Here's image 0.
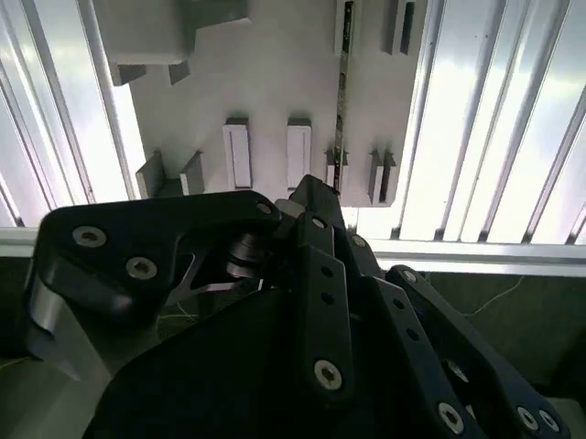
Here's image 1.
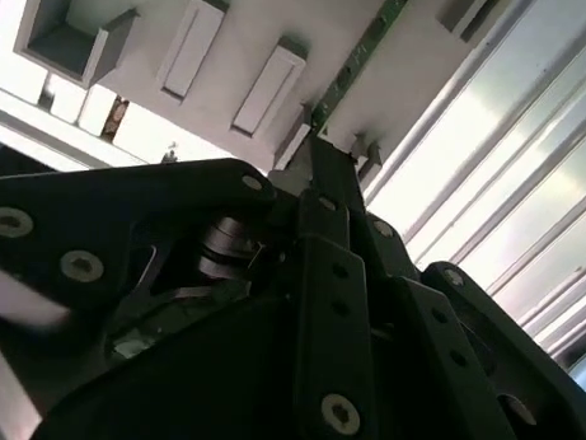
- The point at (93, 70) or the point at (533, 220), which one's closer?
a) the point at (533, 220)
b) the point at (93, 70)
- b) the point at (93, 70)
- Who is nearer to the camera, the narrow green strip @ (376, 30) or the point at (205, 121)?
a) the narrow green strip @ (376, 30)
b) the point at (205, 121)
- a) the narrow green strip @ (376, 30)
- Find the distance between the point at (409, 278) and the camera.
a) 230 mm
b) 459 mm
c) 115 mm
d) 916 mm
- c) 115 mm
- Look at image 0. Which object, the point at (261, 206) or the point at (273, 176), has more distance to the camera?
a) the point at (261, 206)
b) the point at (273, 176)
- b) the point at (273, 176)
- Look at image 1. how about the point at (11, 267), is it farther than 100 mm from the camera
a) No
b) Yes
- a) No
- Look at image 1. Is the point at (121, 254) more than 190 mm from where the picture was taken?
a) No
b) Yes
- a) No
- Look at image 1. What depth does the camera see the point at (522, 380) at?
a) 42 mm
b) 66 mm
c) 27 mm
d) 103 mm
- d) 103 mm
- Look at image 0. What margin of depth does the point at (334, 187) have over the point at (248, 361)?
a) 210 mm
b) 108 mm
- a) 210 mm
